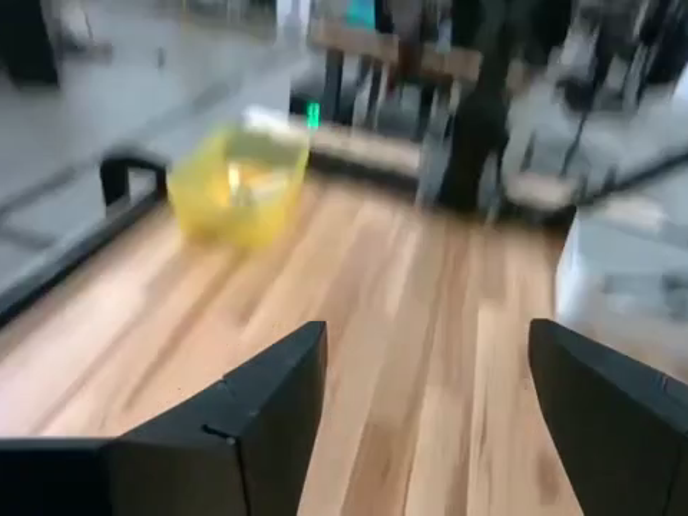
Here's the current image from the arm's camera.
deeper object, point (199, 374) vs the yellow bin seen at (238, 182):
yellow bin seen at (238, 182)
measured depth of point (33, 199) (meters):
2.15
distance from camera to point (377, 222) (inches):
25
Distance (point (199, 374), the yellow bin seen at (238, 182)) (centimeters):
34
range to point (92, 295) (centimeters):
47
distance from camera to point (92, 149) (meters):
2.59
